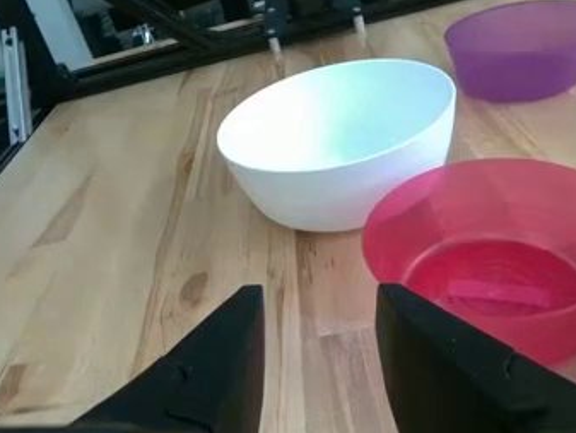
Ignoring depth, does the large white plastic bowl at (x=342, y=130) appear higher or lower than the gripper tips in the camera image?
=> higher
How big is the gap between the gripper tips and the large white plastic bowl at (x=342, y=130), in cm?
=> 33.4 cm
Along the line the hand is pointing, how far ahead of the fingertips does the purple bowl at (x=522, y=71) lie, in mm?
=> 327 mm
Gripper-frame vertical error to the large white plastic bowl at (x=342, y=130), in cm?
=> down 3.8 cm
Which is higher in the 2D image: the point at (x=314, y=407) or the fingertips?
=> the fingertips
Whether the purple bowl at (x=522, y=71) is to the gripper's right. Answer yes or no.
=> yes
